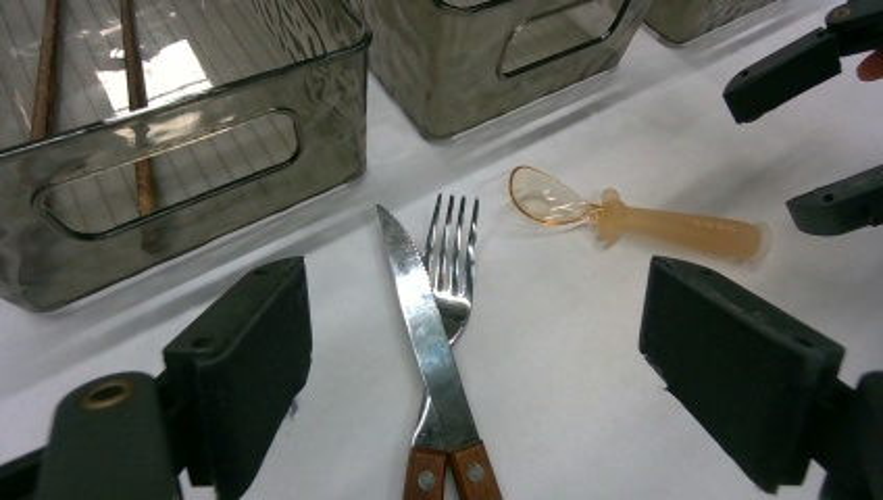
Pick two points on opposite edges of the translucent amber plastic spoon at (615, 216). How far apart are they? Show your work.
Actual size ≈ 12.7 cm
Edges: (511, 190), (763, 253)
Size in the image = √((763 - 511)² + (253 - 190)²) = 260 px
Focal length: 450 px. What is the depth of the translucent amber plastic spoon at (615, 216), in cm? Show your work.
Distance from the camera = focal length · actual size / size in the image = 450 · 12.7 / 260 = 22.0 cm
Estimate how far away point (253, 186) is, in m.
0.18
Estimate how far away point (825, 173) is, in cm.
26.4
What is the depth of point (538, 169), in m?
0.24
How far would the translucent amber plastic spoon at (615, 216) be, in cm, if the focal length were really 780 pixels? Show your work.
Distance from the camera = focal length · actual size / size in the image = 780 · 12.7 / 260 = 38.1 cm
